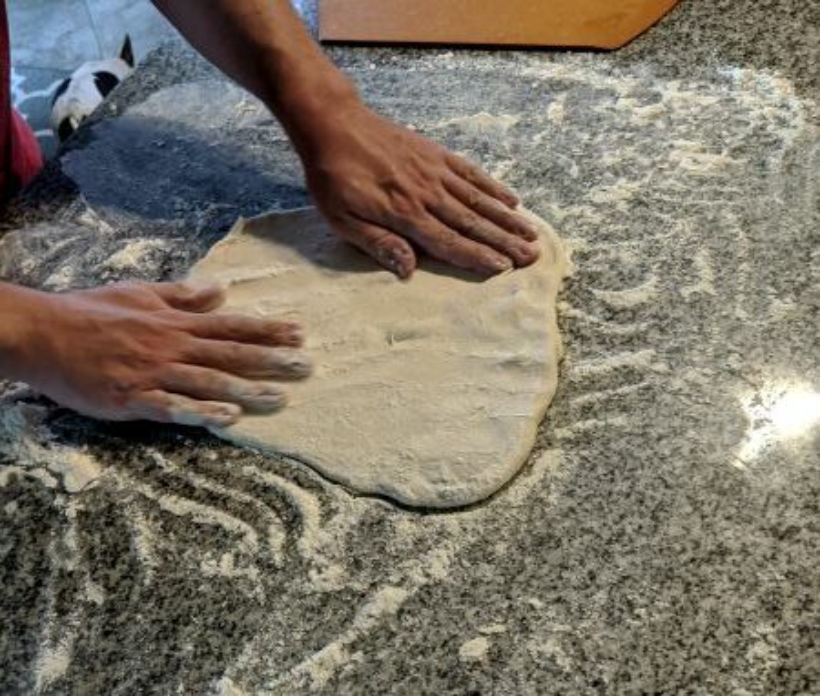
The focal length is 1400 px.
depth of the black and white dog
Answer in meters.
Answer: approx. 2.60 m
